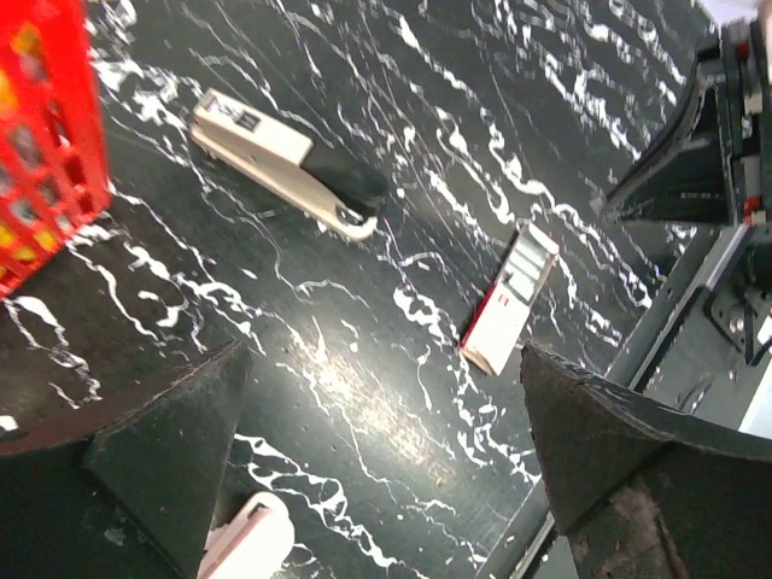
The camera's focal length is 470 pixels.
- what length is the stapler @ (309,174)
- 14 cm
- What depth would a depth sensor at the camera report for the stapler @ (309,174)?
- 32 cm
